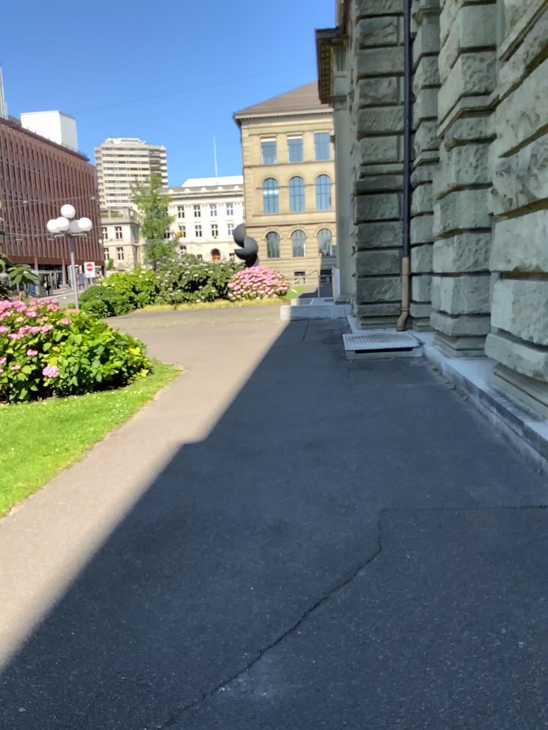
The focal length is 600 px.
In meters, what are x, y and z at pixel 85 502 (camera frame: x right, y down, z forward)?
(-1.25, 0.97, 4.02)

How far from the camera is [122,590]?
2.87 m

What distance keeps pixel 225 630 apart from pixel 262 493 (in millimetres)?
1467

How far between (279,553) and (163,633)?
2.66 feet

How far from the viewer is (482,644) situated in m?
2.33

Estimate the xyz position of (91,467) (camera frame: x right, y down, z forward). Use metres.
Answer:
(-1.43, 0.88, 4.76)

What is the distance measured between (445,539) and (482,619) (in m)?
0.72

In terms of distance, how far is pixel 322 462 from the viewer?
4.50 m

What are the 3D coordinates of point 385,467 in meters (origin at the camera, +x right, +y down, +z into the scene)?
(0.81, 0.79, 4.31)

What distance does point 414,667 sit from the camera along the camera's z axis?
2.23 meters

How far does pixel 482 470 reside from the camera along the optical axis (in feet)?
13.6

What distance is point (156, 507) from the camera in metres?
3.83

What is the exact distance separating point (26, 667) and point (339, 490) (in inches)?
84.8

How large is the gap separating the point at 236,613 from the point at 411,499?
1521 millimetres

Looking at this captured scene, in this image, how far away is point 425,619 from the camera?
2.52m

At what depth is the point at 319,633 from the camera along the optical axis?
2.47 metres

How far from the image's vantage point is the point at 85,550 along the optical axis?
3.31m
